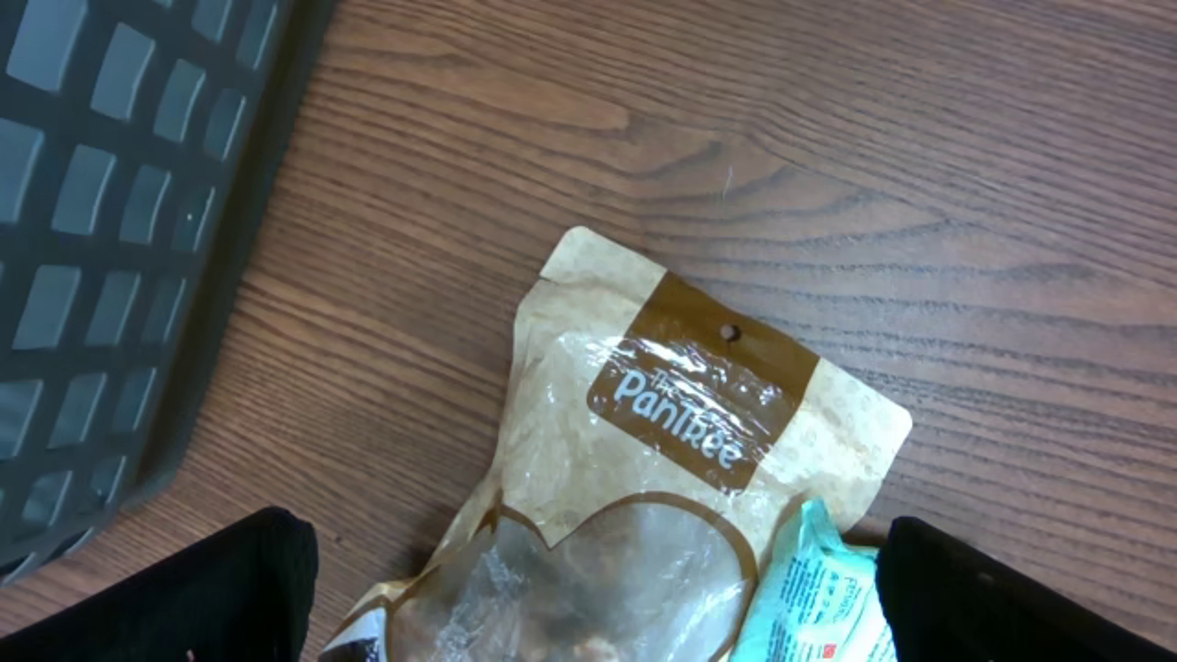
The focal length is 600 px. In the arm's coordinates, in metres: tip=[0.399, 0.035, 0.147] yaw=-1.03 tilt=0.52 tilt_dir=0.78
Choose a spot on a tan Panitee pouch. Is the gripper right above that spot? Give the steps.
Tan Panitee pouch: pixel (685, 423)
Going straight down, the gripper lands at: (633, 438)
Gap right in the picture: about 0.019 m
Gap up in the picture: about 0.005 m
Picture right, in the arm's axes = (cos(yaw), sin(yaw)) = (cos(-1.03), sin(-1.03)) = (0.515, -0.857)
Picture up, in the arm's axes = (-sin(yaw), cos(yaw)) = (0.857, 0.515)
Move = gap right * picture right + gap up * picture up = 0.019 * (0.515, -0.857) + 0.005 * (0.857, 0.515) = (0.014, -0.014) m
Goal = tip + move = (0.399, 0.035) + (0.014, -0.014) = (0.413, 0.021) m
Length of the move = sqrt(0.014^2 + (-0.014)^2) = 0.01980 m
Lined up (within 0.02 m)? 0.01980 < 0.02, so yes
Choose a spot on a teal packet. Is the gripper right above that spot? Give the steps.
Teal packet: pixel (815, 615)
Going straight down, the gripper lands at: (633, 438)
Gap right in the picture: about 0.064 m
Gap up in the picture: about -0.058 m
Picture right, in the arm's axes = (cos(yaw), sin(yaw)) = (cos(-1.03), sin(-1.03)) = (0.515, -0.857)
Picture up, in the arm's axes = (-sin(yaw), cos(yaw)) = (0.857, 0.515)
Move = gap right * picture right + gap up * picture up = 0.064 * (0.515, -0.857) + (-0.058) * (0.857, 0.515) = (-0.017, -0.085) m
Goal = tip + move = (0.399, 0.035) + (-0.017, -0.085) = (0.382, -0.050) m
Length of the move = sqrt((-0.017)^2 + (-0.085)^2) = 0.087 m
Lined up (within 0.02 m)? 0.087 >= 0.02, so no
